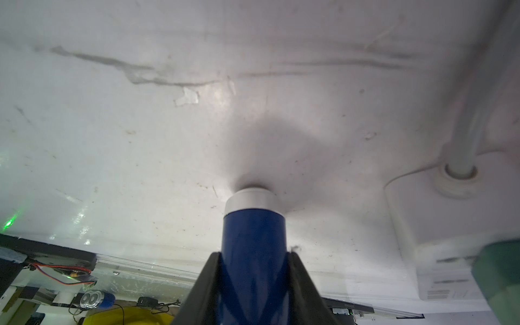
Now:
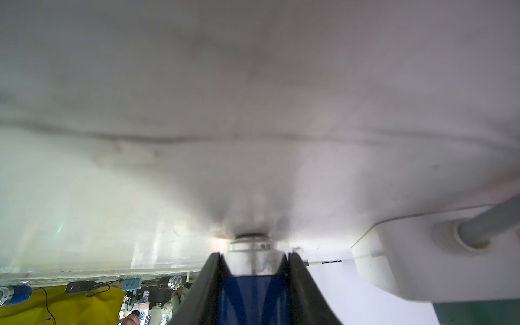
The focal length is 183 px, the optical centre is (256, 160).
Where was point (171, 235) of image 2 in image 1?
[211, 194]
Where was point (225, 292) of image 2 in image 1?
on the gripper
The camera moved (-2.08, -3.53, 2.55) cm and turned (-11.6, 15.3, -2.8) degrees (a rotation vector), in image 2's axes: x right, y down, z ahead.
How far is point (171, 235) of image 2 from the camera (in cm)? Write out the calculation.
Same point in image 1: (211, 194)
Lens distortion: small
Corrected for the turn = (211, 194) rotated by (11.6, -15.3, 2.8) degrees = (154, 154)
Shift in y = 154 - 235 = -81 px
Pixels from centre = 154 - 160 = -6 px
Depth = (focal length * move down - pixels from centre * move ahead) / shift = (183 * (-3.53) - (-6) * 2.55) / (-81) = (-645.99 - (-15.3)) / (-81) = -630.69 / (-81) = 7.8 cm
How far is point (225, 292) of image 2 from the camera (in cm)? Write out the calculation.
Same point in image 1: it moves with the camera, so can't triangulate
Depth: about 6.6 cm
